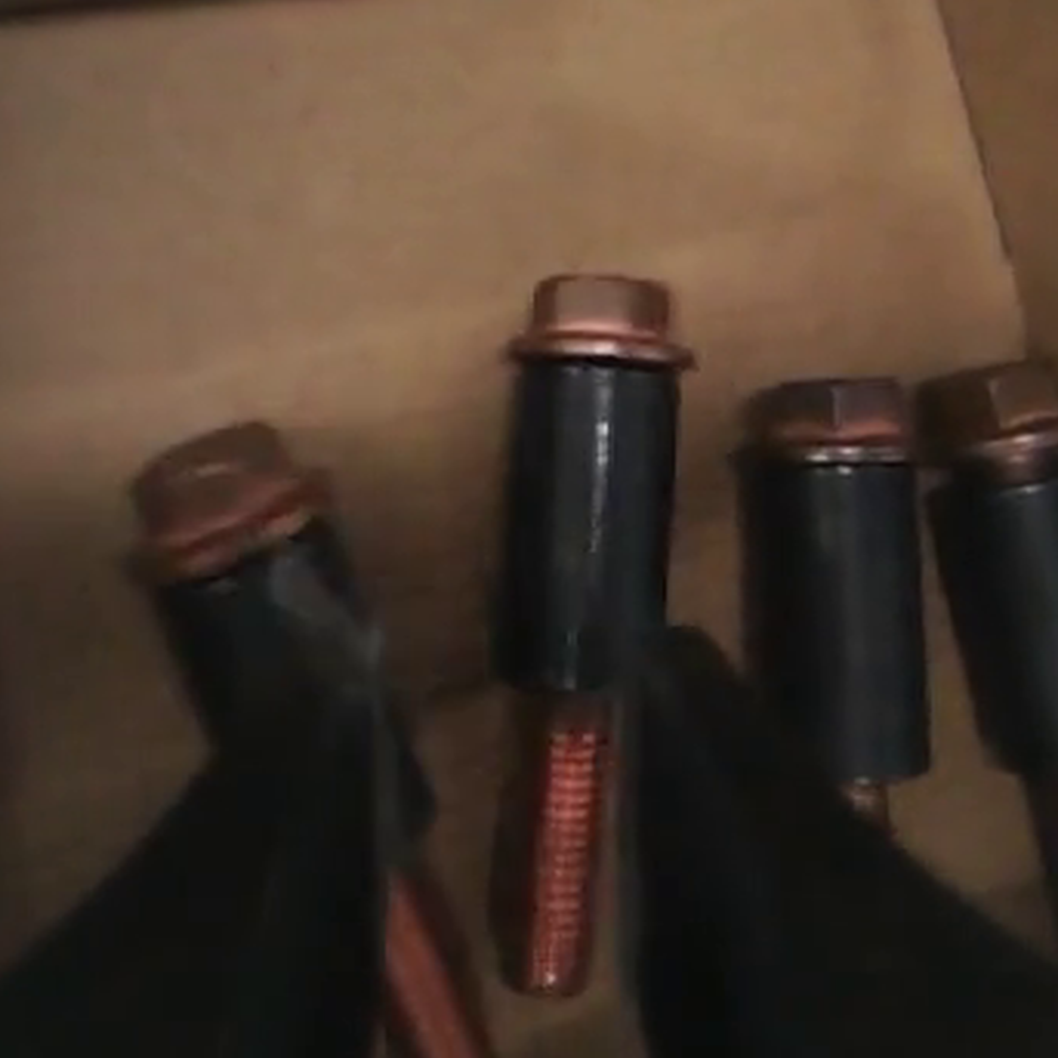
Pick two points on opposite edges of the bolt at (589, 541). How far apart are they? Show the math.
Actual span ~ 7.3 cm
Endpoints: (564, 993), (604, 275)
Span in the image = sqrt((604 - 564)**2 + (993 - 275)**2) = 719 px
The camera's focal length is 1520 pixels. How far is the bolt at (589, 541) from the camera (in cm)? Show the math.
Depth = focal length * actual span / span in the image = 1520 * 7.3 / 719 = 15.4 cm
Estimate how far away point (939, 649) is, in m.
0.18
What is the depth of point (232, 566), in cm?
14.4
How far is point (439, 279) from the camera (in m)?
0.17
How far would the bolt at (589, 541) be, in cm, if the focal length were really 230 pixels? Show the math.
Depth = focal length * actual span / span in the image = 230 * 7.3 / 719 = 2.3 cm
